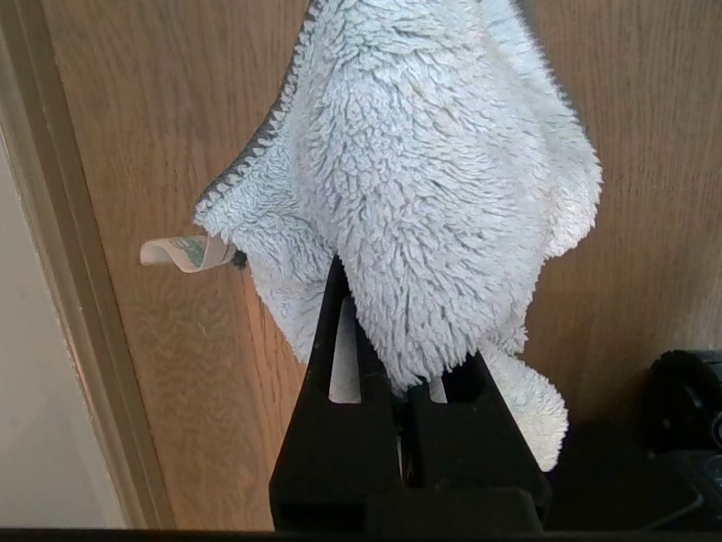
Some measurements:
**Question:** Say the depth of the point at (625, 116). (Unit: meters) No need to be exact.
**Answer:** About 0.44 m

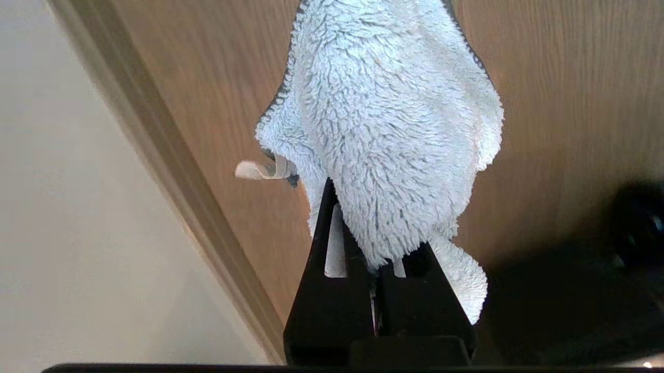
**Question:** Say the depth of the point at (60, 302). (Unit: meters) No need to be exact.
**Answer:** About 0.29 m

